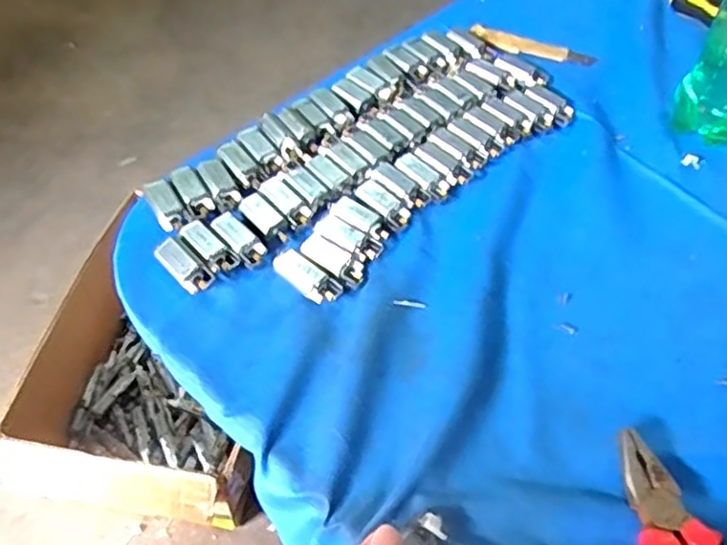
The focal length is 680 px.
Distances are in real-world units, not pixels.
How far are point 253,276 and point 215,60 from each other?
1278 mm

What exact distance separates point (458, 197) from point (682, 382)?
0.194m

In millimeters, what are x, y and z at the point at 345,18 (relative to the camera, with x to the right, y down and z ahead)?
(-44, -635, 1692)

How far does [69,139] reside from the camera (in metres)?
1.362

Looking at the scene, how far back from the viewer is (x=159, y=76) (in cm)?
154.0

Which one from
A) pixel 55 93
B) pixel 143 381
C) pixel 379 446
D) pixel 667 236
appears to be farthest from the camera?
pixel 55 93

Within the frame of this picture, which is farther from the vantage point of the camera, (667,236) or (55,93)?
(55,93)

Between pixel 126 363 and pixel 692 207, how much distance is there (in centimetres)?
85.6

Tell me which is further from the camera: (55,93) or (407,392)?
(55,93)

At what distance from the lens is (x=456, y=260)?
0.463 m

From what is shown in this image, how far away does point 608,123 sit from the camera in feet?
1.821

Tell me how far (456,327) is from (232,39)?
1368 millimetres

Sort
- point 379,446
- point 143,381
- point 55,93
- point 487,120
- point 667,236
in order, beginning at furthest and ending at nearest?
point 55,93 > point 143,381 > point 487,120 > point 667,236 > point 379,446

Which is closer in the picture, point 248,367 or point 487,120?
point 248,367

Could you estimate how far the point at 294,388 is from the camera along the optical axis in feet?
1.320

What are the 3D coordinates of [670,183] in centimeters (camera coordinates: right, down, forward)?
(23.6, -6.9, 52.0)

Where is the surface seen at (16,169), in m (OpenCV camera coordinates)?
(-0.671, -0.199, 1.310)

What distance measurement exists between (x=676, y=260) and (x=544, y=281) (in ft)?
0.326

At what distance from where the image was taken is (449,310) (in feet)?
1.442

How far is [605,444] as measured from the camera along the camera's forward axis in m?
0.393

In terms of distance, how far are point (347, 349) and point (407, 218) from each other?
0.113 meters

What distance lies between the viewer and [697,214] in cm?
50.1

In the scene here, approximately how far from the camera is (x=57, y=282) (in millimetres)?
1246
